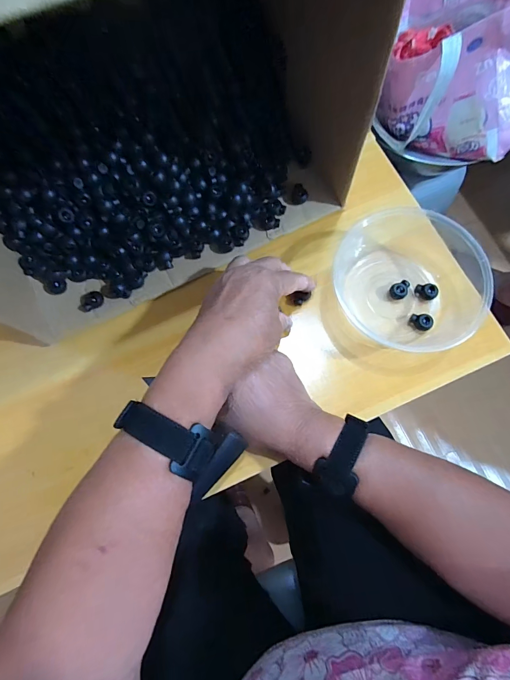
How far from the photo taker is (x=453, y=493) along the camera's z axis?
25.2cm

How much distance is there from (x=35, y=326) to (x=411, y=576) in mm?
422

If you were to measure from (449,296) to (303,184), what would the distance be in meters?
0.206

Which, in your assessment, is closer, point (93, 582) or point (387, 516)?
point (93, 582)

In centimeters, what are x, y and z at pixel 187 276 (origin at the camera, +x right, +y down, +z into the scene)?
(-7.5, -7.1, 38.4)

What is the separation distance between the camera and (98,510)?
0.207 metres

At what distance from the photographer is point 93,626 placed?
0.606 feet

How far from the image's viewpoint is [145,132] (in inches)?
13.84

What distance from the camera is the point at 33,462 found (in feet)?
1.122

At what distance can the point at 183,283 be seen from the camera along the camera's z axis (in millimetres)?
385

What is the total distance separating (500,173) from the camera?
1.141m

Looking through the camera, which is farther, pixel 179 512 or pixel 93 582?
pixel 179 512

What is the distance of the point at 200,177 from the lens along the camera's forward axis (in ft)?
1.234

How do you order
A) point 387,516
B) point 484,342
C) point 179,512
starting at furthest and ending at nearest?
point 484,342, point 387,516, point 179,512

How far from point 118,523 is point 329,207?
14.48 inches

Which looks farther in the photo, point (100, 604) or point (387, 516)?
point (387, 516)

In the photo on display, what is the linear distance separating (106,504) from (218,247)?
273 millimetres

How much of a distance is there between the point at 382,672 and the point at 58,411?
0.347m

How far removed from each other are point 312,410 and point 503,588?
176 mm

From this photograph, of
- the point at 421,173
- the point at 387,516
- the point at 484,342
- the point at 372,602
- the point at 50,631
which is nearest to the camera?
the point at 50,631

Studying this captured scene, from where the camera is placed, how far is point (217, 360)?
0.247 meters

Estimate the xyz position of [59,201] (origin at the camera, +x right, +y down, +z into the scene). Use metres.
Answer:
(-0.199, -0.141, 0.352)

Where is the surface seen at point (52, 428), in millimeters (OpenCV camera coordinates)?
(-206, 90, 351)
